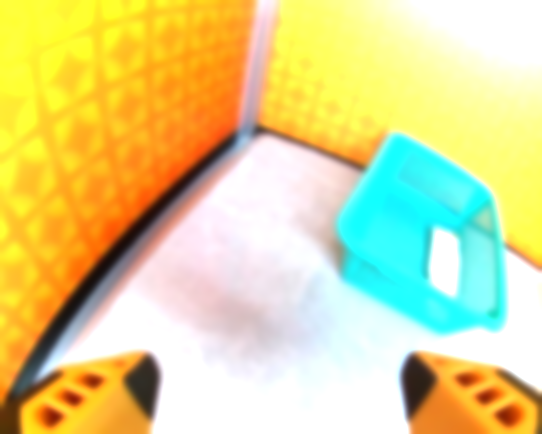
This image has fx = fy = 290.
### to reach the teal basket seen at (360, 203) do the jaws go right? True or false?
True

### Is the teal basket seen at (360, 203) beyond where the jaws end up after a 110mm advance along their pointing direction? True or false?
True

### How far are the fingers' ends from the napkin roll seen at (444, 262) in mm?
419

